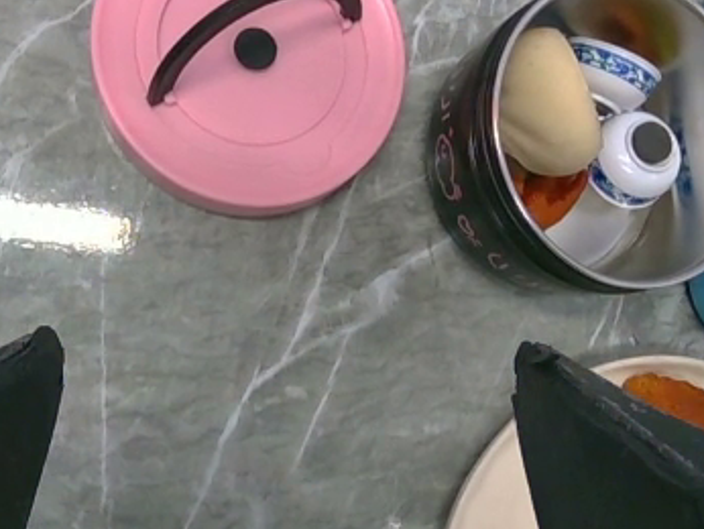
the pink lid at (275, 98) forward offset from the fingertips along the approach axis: 161 millimeters
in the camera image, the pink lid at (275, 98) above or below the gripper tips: Above
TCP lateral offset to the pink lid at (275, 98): Left 12 millimeters
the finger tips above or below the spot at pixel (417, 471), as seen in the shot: Above
